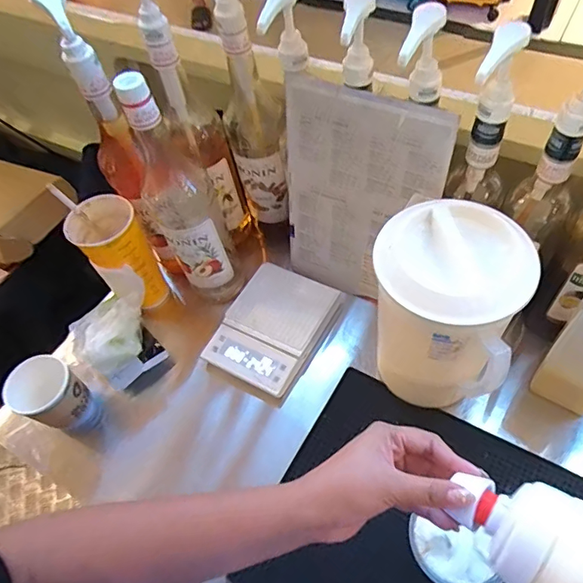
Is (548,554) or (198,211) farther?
(198,211)

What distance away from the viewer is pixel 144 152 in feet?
1.868

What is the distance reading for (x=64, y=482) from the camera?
600 mm

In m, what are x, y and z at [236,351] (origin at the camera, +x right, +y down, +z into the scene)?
(-0.075, 0.085, 0.661)

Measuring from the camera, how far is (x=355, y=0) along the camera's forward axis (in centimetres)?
45.3

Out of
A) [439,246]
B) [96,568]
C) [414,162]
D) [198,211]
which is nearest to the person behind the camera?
[96,568]

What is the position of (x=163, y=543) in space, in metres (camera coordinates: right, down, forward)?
(-0.088, 0.175, 0.322)

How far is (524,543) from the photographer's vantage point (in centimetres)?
26.4

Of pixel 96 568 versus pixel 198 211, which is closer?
pixel 96 568

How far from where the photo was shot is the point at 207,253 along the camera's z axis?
655 mm

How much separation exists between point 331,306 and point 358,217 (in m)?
0.134

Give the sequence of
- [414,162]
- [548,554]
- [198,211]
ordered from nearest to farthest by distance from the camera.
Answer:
[548,554]
[414,162]
[198,211]

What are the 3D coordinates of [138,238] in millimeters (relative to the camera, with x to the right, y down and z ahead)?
(-198, -68, 645)

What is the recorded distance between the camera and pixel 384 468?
316 mm

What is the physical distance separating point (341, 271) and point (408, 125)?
0.241 metres

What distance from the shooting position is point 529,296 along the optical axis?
0.418m

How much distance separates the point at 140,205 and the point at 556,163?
0.500 meters

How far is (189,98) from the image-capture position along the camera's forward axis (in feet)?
2.091

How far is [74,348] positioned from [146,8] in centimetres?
41.4

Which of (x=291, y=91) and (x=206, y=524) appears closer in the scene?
(x=206, y=524)

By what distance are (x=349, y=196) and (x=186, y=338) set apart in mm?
346

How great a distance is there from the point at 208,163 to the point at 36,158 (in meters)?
0.774

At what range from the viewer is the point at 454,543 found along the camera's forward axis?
1.298 feet
